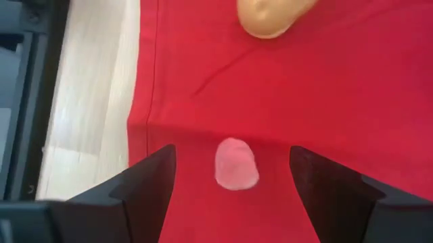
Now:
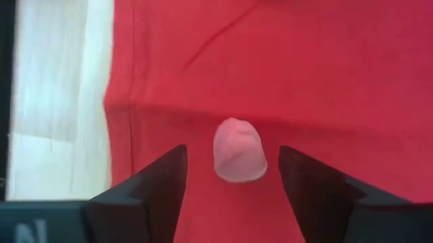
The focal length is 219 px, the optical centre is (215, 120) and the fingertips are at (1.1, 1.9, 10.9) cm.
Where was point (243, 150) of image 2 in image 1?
[239, 162]
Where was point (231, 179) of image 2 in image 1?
[229, 187]
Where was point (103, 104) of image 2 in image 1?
[126, 123]
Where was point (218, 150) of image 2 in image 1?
[219, 163]
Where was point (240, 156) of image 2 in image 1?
[236, 168]
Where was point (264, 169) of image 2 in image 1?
[256, 180]
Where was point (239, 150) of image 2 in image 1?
[235, 163]
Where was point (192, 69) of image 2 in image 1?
[200, 97]
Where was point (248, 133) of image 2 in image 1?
[244, 149]
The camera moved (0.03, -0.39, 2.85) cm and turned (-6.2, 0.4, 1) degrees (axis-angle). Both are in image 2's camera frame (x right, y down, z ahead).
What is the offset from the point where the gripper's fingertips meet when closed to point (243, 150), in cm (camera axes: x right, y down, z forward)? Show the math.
In image 1: (239, 162)
Lens distortion: small, but the point shifts too little to triangulate reliably
Estimated depth ≈ 10.2 cm
Right of the camera = (x - centre x) × depth / focal length = (243 - 215) × 10.2 / 219 = 1.3 cm
Down from the camera = (y - centre y) × depth / focal length = (150 - 120) × 10.2 / 219 = 1.4 cm
Offset = (right, down, depth) - fingertips = (1.3, 1.4, 10.2) - (1.1, 1.9, 10.9) = (0.2, -0.5, -0.7) cm
Is that point where the fingertips would close? yes
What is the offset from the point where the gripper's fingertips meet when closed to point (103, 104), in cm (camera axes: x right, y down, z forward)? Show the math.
In image 1: (126, 123)
Lens distortion: small
Corrected for the turn = (126, 123) rotated by (6.2, -0.4, -1) degrees = (124, 101)
Disparity in x = 124 - 103 = 21 px
Pixels from centre = 124 - 215 = -91 px
Depth = (focal length × move right - pixels from centre × move ahead) / disparity = (219 × 0.03 - (-91) × 2.85) / 21 = (6.57 - (-259.35)) / 21 = 265.92 / 21 = 12.7 cm
Right of the camera = (x - centre x) × depth / focal length = (103 - 215) × 12.7 / 219 = -6.5 cm
Down from the camera = (y - centre y) × depth / focal length = (104 - 120) × 12.7 / 219 = -0.9 cm
Offset = (right, down, depth) - fingertips = (-6.5, -0.9, 12.7) - (1.1, 1.9, 10.9) = (-7.6, -2.8, 1.8) cm
Is that point where the fingertips would close? no
